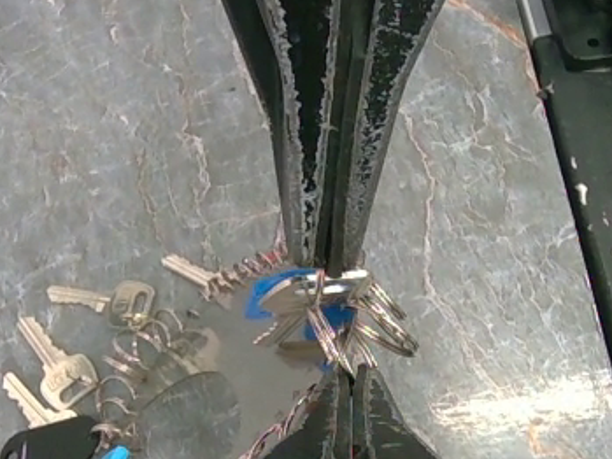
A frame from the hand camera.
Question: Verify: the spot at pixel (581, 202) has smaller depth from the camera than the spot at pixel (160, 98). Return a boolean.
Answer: true

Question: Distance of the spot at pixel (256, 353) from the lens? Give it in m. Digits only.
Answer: 0.306

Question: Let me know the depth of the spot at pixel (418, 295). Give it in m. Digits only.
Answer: 0.311

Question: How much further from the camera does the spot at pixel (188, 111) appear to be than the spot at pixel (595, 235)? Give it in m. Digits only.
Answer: 0.061

